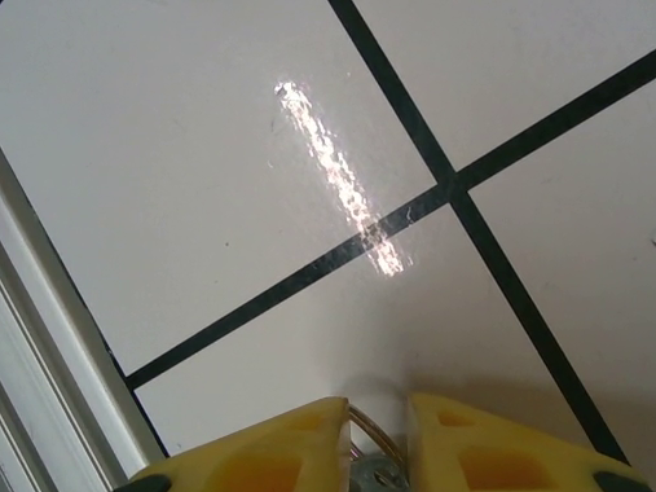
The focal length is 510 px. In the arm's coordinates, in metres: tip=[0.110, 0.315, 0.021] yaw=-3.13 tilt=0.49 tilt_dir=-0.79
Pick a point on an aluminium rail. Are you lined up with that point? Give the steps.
Aluminium rail: pixel (5, 307)
Going straight down, the gripper lands at: (398, 394)
Offset right in the image ≈ -0.115 m
Offset up in the image ≈ 0.010 m
Image right, in the arm's axes = (cos(yaw), sin(yaw)) = (cos(-3.13), sin(-3.13)) = (-1.000, -0.012)
Image up, in the arm's axes = (-sin(yaw), cos(yaw)) = (0.012, -1.000)
Move = offset right · image right + offset up · image up = -0.115 · (-1.000, -0.012) + 0.010 · (0.012, -1.000) = (0.115, -0.009) m
Target = tip + move = (0.110, 0.315) + (0.115, -0.009) = (0.225, 0.306) m
Length of the move = √(0.115² + (-0.009)²) = 0.115 m
Lined up (within 0.02 m)? 0.115 ≥ 0.02, so no
